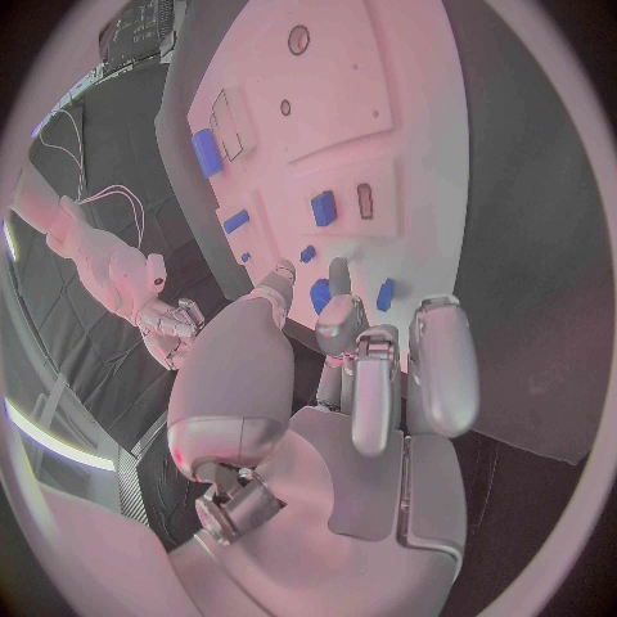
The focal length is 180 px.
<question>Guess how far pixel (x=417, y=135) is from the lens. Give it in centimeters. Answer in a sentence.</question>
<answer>Its depth is about 7.9 centimetres.</answer>
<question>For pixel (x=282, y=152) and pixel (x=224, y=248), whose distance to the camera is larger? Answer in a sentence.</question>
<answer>Pixel (x=224, y=248), it's more distant.</answer>
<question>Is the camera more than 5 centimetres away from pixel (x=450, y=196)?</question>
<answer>yep</answer>
